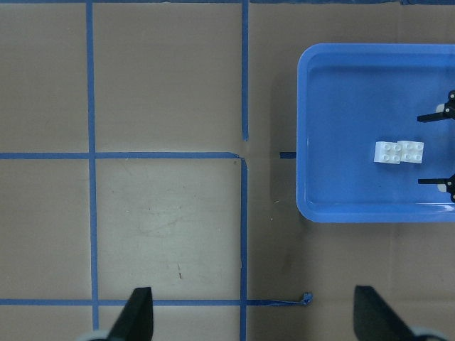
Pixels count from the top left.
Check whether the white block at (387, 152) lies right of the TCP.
Yep
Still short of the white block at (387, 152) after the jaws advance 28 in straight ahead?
Nope
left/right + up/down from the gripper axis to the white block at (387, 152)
8.9 in right, 1.9 in up
